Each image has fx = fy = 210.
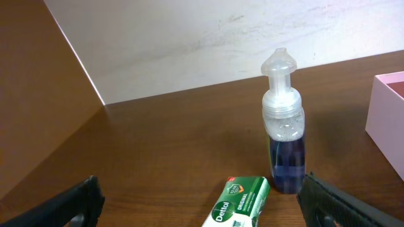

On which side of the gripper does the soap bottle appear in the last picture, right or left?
right

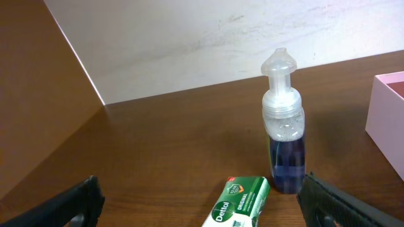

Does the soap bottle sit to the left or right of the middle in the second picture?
right

